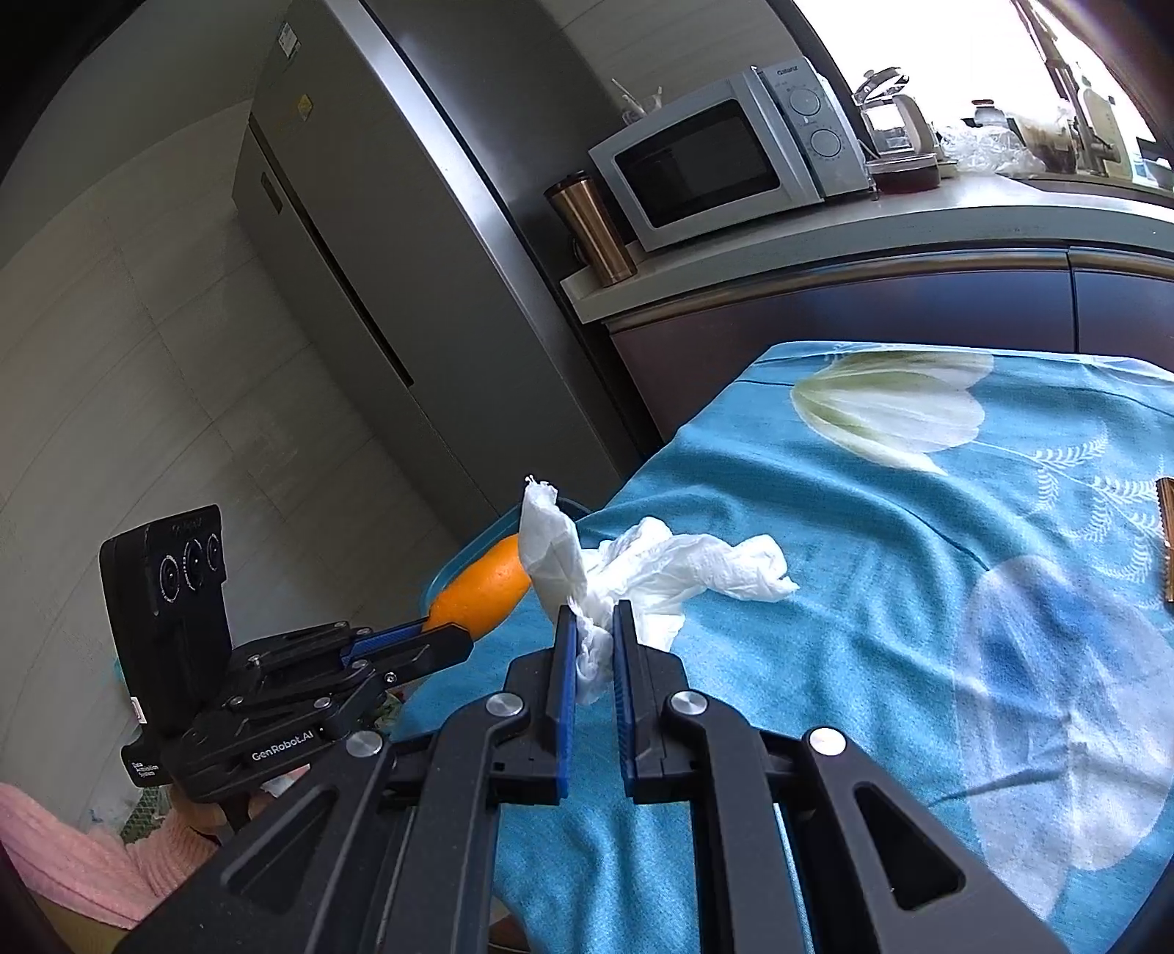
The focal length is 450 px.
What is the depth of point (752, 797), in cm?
5.3
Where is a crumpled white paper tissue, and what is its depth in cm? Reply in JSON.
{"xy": [646, 569], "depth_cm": 13.8}
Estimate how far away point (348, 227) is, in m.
0.701
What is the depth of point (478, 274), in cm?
64.1
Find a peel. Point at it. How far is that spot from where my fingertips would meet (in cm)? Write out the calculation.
Where the fingertips would meet: at (593, 632), depth ≈ 12.9 cm
Peel: at (481, 591), depth ≈ 19.3 cm
Forward = object depth - fingertip depth = 19.3 - 12.9 = 6.4 cm
Right of the fingertips ≈ -4.9 cm
Down from the fingertips ≈ 0.0 cm
Straight-line distance = sqrt(forward^2 + right^2 + down^2) = sqrt(6.4^2 + (-4.9)^2 + 0.0^2) = 8.1 cm
